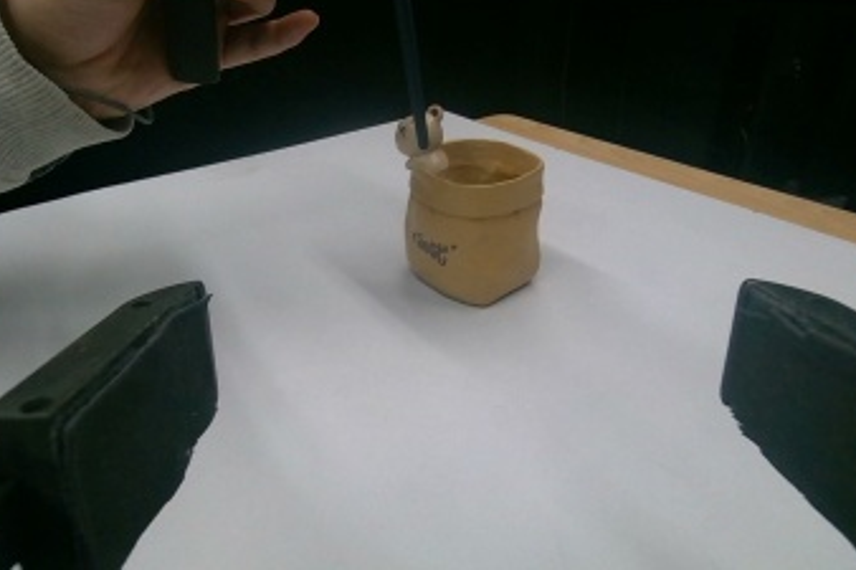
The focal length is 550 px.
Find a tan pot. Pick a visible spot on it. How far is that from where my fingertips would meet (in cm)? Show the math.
Where the fingertips would meet: pixel (460, 298), depth ≈ 11.2 cm
Tan pot: pixel (474, 201), depth ≈ 28.9 cm
Ahead = object depth − fingertip depth = 28.9 − 11.2 = 17.7 cm
Right of the fingertips ≈ 2.1 cm
Down from the fingertips ≈ -4.0 cm
Straight-line distance = √(ahead² + right² + down²) = √(17.7² + 2.1² + (-4.0)²) = 18.3 cm
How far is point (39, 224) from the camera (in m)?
0.452
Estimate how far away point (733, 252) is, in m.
0.364
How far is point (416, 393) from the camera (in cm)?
26.4
